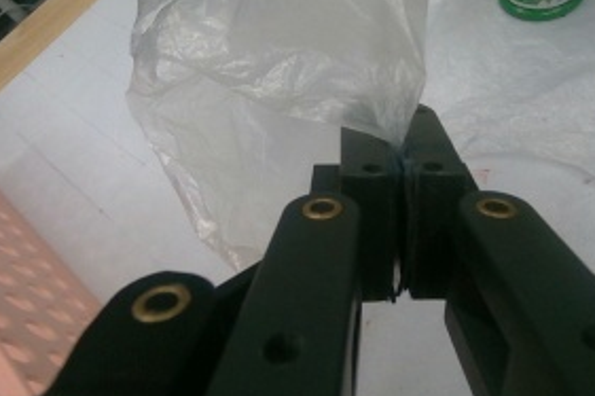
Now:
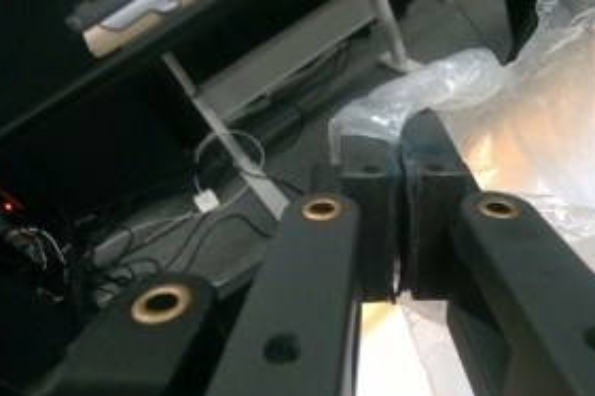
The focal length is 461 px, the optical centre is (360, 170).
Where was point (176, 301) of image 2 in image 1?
on the gripper
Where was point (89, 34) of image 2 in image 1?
out of view
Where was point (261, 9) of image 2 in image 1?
out of view
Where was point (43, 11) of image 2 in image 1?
out of view
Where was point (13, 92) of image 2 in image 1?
out of view
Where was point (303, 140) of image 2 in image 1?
hidden
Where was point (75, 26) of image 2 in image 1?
out of view
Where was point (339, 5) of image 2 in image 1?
out of view
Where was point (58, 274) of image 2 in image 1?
out of view
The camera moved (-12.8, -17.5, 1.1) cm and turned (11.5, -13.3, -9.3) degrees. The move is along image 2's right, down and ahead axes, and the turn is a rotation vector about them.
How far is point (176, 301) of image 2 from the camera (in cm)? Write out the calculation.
Same point in image 1: it moves with the camera, so can't triangulate
Estimated depth ≈ 6.4 cm
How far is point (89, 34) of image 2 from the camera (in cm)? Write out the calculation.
Same point in image 1: out of view, so can't triangulate
Estimated depth ≈ 100.7 cm
